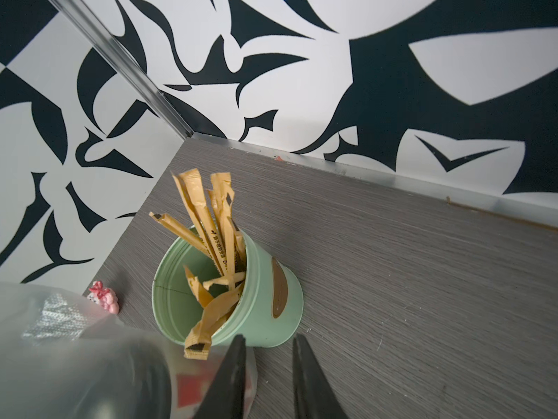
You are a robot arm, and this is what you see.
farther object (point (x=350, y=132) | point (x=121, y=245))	point (x=121, y=245)
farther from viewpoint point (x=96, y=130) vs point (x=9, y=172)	point (x=96, y=130)
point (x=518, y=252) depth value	26 cm
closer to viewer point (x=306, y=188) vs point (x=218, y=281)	point (x=218, y=281)
